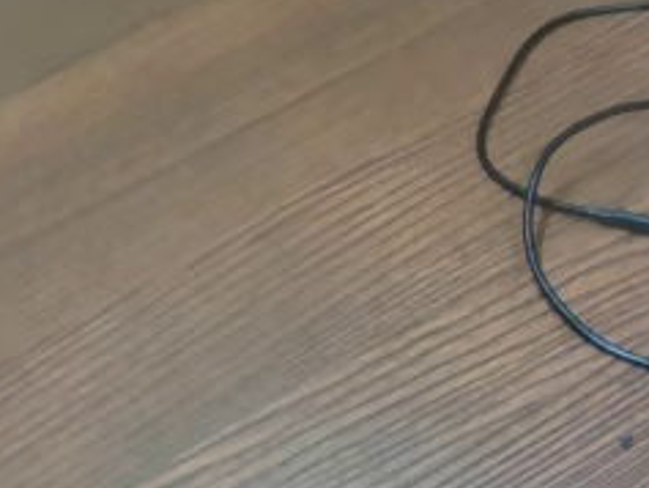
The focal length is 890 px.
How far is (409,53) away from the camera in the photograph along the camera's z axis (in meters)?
0.632

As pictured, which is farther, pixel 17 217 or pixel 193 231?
pixel 17 217

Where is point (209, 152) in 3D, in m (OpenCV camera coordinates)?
(-0.080, -0.063, 0.604)

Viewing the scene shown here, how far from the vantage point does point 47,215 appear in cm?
59.2

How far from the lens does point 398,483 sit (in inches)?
16.96

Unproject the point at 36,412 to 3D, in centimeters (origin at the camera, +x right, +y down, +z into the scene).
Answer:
(-16.4, 9.6, 48.9)

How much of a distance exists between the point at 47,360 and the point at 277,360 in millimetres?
141

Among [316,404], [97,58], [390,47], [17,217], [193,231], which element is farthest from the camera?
[97,58]

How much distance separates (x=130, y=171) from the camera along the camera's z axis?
60.6 cm

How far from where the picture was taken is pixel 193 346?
1.644 ft

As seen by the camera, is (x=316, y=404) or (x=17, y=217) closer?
(x=316, y=404)

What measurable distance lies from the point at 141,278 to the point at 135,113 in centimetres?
16.1

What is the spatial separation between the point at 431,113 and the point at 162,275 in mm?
202

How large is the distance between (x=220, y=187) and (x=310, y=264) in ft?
0.310

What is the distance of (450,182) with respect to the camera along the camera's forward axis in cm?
54.8

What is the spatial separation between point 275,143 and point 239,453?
227 millimetres

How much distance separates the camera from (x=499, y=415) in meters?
0.445

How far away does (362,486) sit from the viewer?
0.432m

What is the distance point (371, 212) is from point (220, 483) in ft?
0.617

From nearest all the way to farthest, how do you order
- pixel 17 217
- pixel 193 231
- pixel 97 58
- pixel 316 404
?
pixel 316 404, pixel 193 231, pixel 17 217, pixel 97 58

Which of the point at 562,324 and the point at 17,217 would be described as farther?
the point at 17,217

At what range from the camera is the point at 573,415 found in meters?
0.439

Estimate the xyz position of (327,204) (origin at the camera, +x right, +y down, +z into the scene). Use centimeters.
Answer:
(0.0, -2.5, 55.4)
